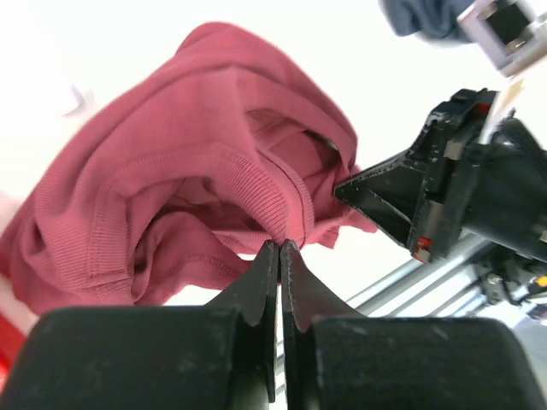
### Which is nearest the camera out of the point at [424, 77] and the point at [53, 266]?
point at [53, 266]

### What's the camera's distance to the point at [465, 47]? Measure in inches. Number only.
15.1

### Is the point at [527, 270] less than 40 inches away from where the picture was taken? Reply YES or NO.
YES

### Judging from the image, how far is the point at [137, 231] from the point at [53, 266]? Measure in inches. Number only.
2.1

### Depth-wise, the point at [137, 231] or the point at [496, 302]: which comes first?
point at [137, 231]

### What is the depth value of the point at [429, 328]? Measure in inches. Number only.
1.3

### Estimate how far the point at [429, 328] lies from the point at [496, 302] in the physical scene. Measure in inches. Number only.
18.5

